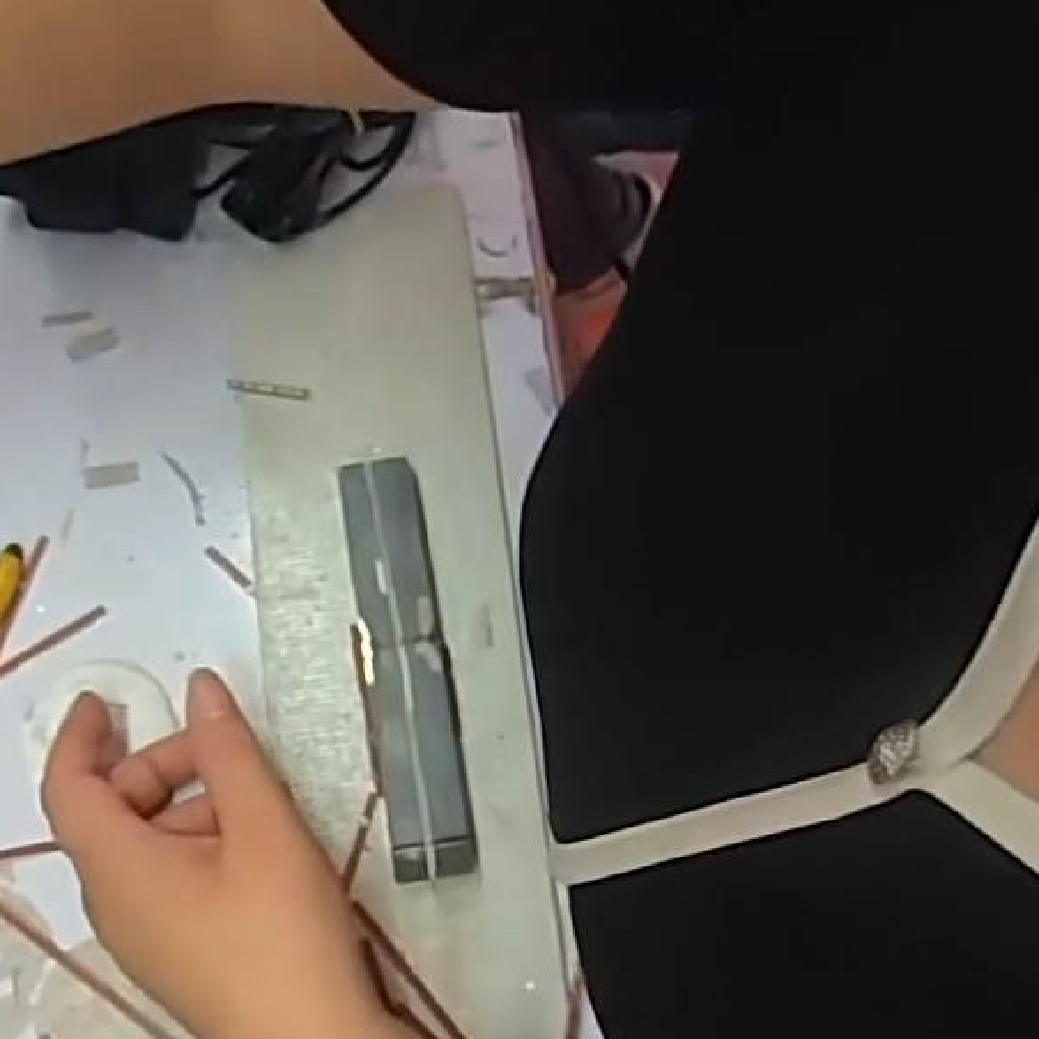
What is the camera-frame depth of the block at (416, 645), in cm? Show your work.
Edge pixels: (368, 461), (440, 879)
Actual span across the line of sight ≈ 14.1 cm
Span in the image = √((440 − 368)² + (879 − 461)²) = 424 px
Focal length ≈ 1150 px
Depth = focal length × actual span ÷ span in the image = 1150 × 14.1 ÷ 424 = 38.2 cm
